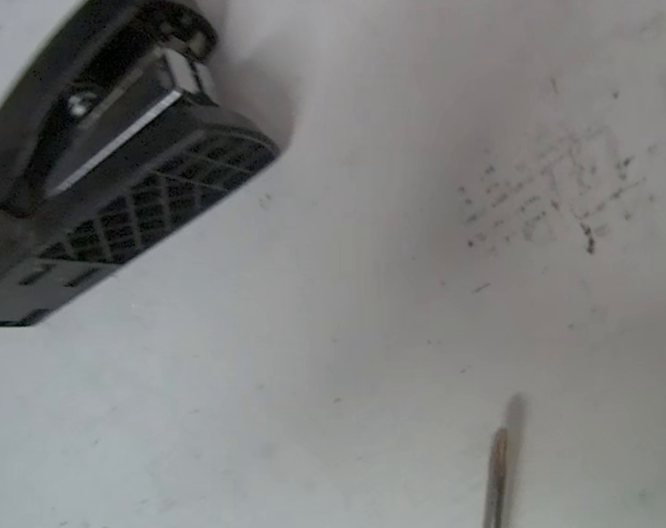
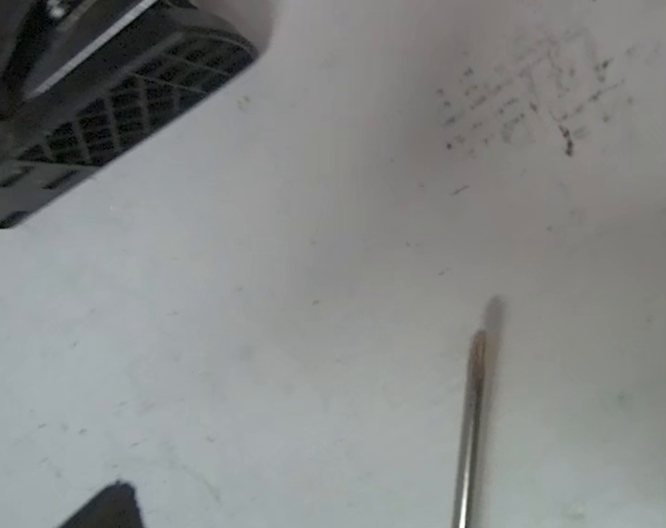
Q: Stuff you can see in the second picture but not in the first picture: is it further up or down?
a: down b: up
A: a
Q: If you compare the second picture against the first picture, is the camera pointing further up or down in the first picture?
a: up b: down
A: a
